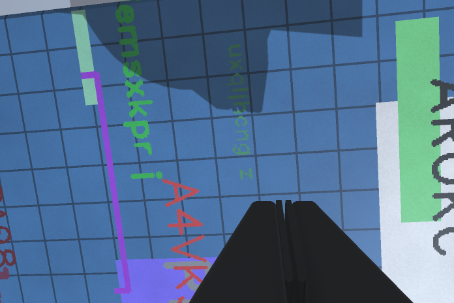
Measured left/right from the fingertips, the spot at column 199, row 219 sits 0.032 meters to the left.
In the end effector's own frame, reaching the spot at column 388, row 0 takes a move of 0.043 meters to the right, 0.060 meters up and 0.061 meters forward.
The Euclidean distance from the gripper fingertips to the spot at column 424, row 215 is 0.078 meters.
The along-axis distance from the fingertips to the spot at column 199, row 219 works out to 0.052 meters.
